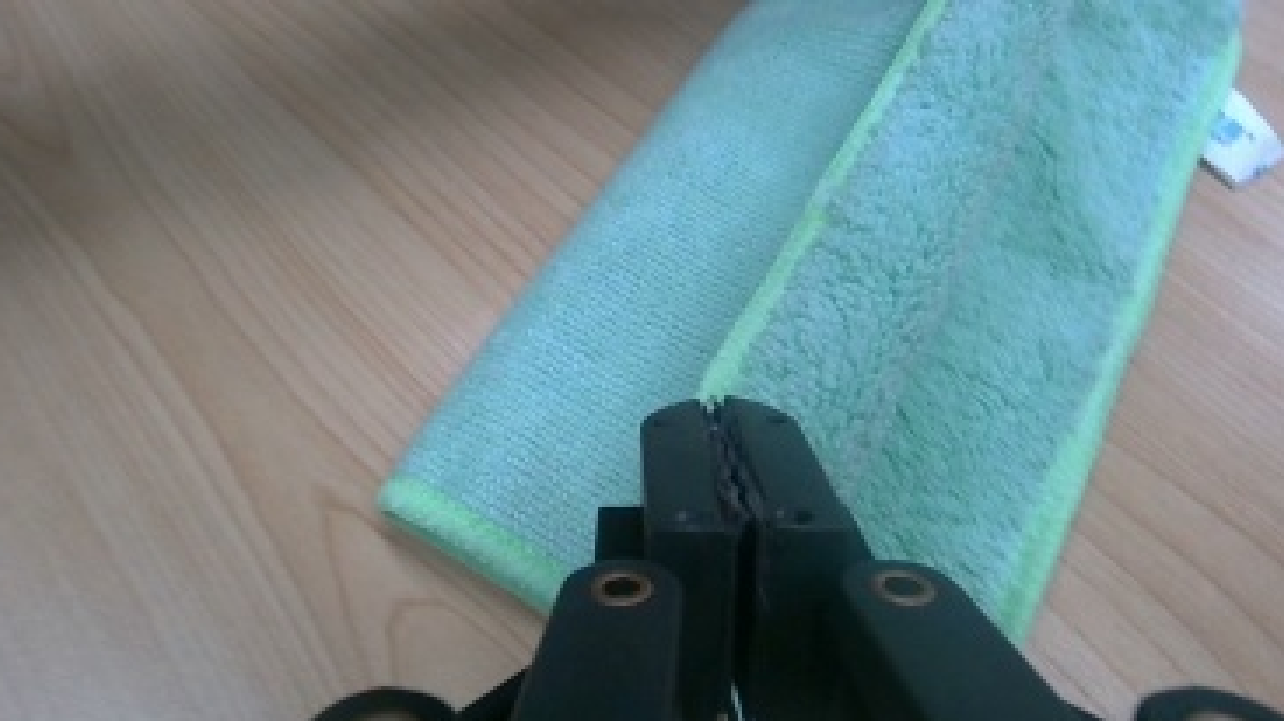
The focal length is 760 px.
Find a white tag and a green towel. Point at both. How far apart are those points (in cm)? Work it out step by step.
White tag: at (1243, 152), depth ≈ 20.4 cm
Green towel: at (862, 253), depth ≈ 16.2 cm
Difference in the image plane ≈ 12.2 cm
Depth difference = 20.4 - 16.2 = 4.2 cm
Distance = √(difference in the image plane² + depth difference²) = √(12.2² + 4.2²) = 12.9 cm
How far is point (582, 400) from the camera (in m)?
0.166
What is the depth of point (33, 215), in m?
0.200
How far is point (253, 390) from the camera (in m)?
0.174
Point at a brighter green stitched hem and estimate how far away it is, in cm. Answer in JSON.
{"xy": [519, 568], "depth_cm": 14.8}
